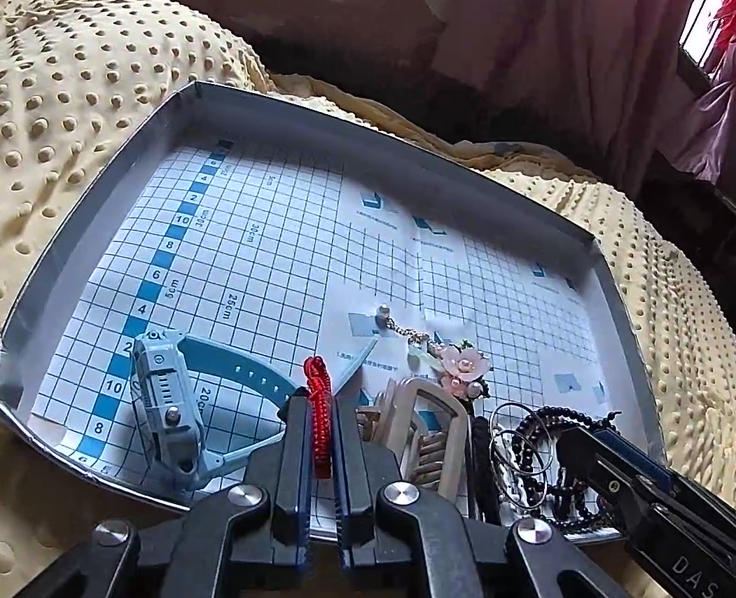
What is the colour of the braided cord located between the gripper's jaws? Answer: Bright red.
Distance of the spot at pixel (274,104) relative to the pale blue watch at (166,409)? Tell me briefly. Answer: Around 22.4 cm.
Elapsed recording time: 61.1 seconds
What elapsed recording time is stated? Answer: The stated elapsed recording time is 61.1 seconds.
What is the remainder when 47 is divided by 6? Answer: The remainder when 47 is divided by 6 is 5.
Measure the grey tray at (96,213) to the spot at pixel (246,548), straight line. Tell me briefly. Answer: ~17.6 cm
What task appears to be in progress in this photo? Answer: The gripper appears to be picking up or placing a small accessory among the items in a shallow tray.
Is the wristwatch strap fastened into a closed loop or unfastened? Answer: The strap of the wristwatch appears to be unfastened.
